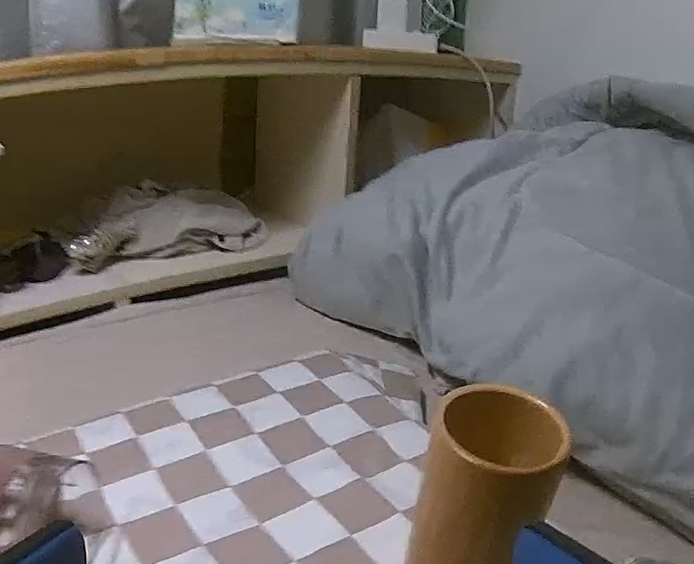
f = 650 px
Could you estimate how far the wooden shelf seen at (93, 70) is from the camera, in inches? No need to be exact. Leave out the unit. 25
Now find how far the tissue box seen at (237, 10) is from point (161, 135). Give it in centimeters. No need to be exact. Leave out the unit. 24
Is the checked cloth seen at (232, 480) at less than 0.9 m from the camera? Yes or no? Yes
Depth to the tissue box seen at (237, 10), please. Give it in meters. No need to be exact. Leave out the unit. 0.85
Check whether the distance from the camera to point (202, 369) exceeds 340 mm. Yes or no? Yes
